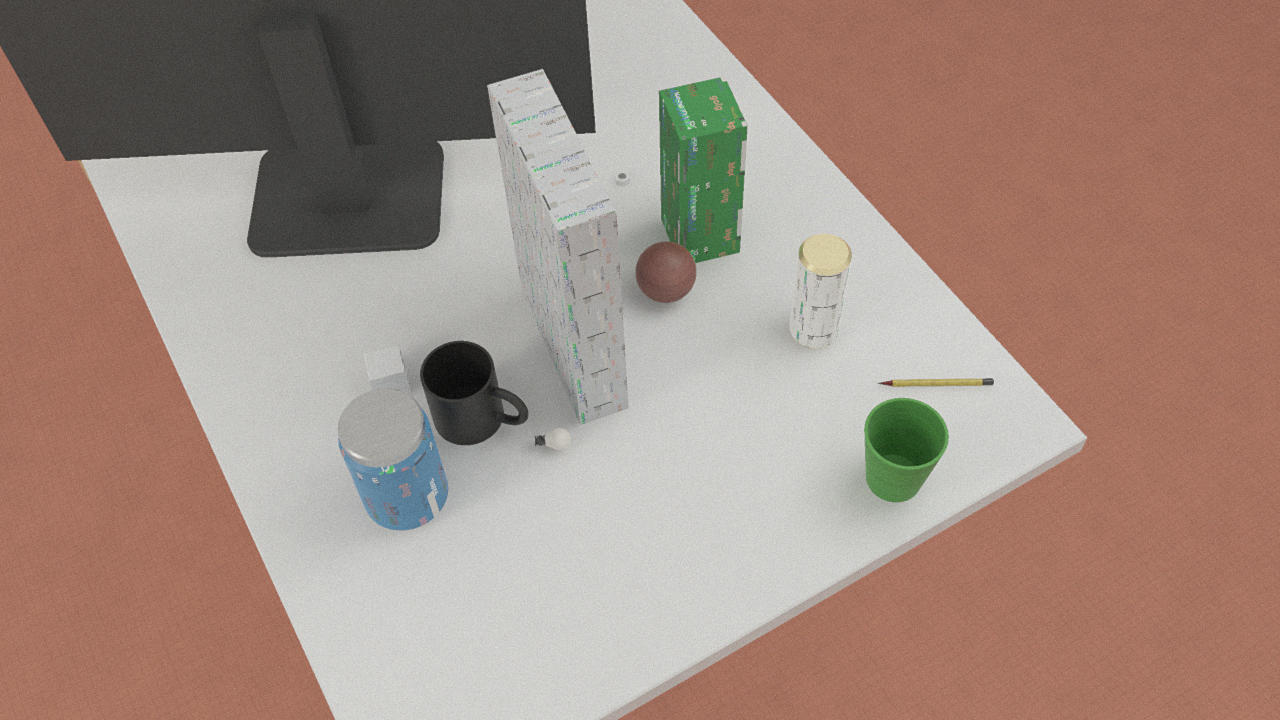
From where this photo was taken, how far away is the box at (x=702, y=167)? -> around 1.30 meters
What's the length of the vector from the pen at (x=939, y=382) to the ball at (x=666, y=272)? -> around 0.31 meters
Estimate how far from the lens the pen at (x=939, y=382) is. -> around 1.32 meters
Find out if pixel (x=62, y=59) is farther than 1 meter from the camera
Return a boolean. -> true
How far away does pixel (x=803, y=330) sit from the point where this was shot? -> around 1.34 meters
closer to camera: pixel (x=110, y=536) or the ball at (x=666, y=272)? -> the ball at (x=666, y=272)
